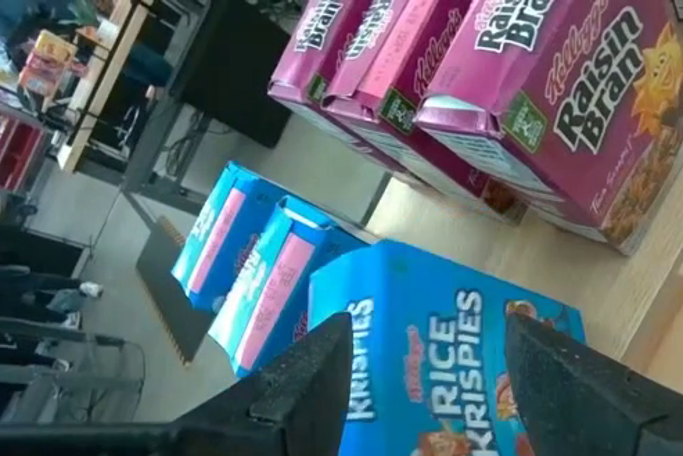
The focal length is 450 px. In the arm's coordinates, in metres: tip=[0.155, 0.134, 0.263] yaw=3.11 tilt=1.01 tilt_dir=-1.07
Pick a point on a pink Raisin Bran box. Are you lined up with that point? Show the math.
Pink Raisin Bran box: at (561, 104)
Spot straight below the gripper: (667, 426)
Gap right in the image ~ 0.036 m (measured in the arm's xy plane; from this camera angle, the point appears left of the landing spot)
Gap up in the image ~ 0.073 m
Image right, in the arm's axes = (cos(yaw), sin(yaw)) = (cos(3.11), sin(3.11)) = (-1.000, 0.032)
Image up, in the arm's axes = (-sin(yaw), cos(yaw)) = (-0.032, -1.000)
Move = gap right * image right + gap up * image up = 0.036 * (-1.000, 0.032) + 0.073 * (-0.032, -1.000) = (-0.038, -0.072) m
Target = tip + move = (0.155, 0.134) + (-0.038, -0.072) = (0.117, 0.062) m
Distance to move = sqrt((-0.038)**2 + (-0.072)**2) = 0.081 m
Lined up (within 0.02 m)? 0.081 >= 0.02, so no
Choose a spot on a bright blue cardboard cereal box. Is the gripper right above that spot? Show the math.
Bright blue cardboard cereal box: at (244, 196)
Spot straight below the gripper: (667, 426)
Gap right in the image ~ -0.109 m
Gap up in the image ~ 0.092 m
Image right, in the arm's axes = (cos(yaw), sin(yaw)) = (cos(3.11), sin(3.11)) = (-1.000, 0.032)
Image up, in the arm's axes = (-sin(yaw), cos(yaw)) = (-0.032, -1.000)
Move = gap right * image right + gap up * image up = -0.109 * (-1.000, 0.032) + 0.092 * (-0.032, -1.000) = (0.106, -0.095) m
Target = tip + move = (0.155, 0.134) + (0.106, -0.095) = (0.261, 0.039) m
Distance to move = sqrt(0.106**2 + (-0.095)**2) = 0.142 m
Lined up (within 0.02 m)? 0.142 >= 0.02, so no
